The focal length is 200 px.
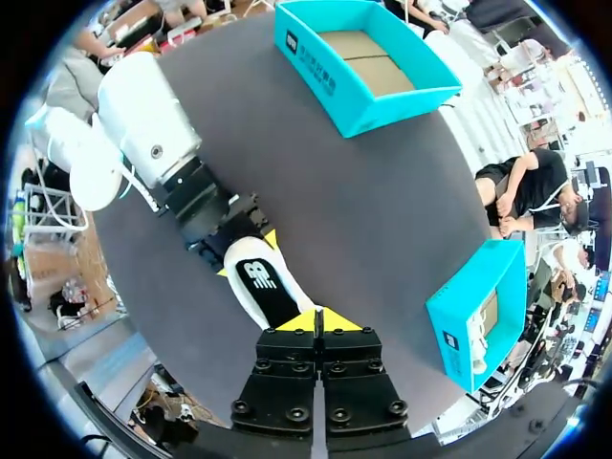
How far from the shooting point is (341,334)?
8.6 cm

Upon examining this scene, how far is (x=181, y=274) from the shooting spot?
0.322 m

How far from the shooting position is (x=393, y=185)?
1.294ft

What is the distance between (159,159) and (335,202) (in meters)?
0.300

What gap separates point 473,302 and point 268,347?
414 mm

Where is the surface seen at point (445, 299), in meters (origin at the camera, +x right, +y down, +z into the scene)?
(0.284, 0.146, 0.377)

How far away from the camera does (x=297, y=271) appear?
0.364 metres

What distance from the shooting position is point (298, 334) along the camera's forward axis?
8.7cm

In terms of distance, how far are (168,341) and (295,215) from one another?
0.411 metres

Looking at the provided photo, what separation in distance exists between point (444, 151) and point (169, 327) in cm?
78.4

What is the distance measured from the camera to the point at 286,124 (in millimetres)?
354

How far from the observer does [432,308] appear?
1.282 feet

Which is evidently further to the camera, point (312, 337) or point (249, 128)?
point (249, 128)

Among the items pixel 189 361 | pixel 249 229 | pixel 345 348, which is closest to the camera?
pixel 345 348

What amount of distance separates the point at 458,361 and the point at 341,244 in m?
0.444

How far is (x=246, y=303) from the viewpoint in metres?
0.263

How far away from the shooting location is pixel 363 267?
387 mm

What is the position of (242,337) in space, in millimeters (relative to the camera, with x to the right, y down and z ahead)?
(-155, 204, 345)

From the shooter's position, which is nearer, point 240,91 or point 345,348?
point 345,348

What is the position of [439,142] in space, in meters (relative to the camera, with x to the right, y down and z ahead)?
(0.313, -0.245, 0.420)

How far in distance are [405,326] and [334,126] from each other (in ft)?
1.549

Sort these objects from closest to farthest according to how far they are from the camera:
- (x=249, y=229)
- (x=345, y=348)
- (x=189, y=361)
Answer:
1. (x=345, y=348)
2. (x=249, y=229)
3. (x=189, y=361)
